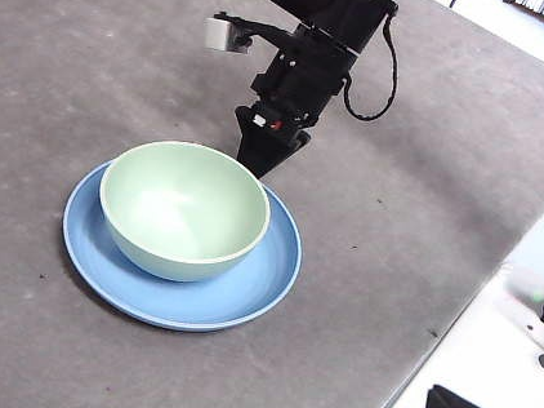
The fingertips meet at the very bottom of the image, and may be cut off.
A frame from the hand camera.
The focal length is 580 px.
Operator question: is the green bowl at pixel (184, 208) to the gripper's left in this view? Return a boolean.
True
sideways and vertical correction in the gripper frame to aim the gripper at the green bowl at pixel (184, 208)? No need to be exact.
In the gripper's own frame, pointing the fingers straight at the green bowl at pixel (184, 208) calls for a shift of 3 centimetres left and 6 centimetres down.
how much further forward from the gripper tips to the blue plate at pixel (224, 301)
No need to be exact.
Approx. 32 centimetres.
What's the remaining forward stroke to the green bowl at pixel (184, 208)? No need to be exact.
Estimated 40 centimetres.
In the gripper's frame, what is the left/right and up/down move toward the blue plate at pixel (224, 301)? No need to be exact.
It's 1 centimetre to the right and 12 centimetres down in the gripper's frame.
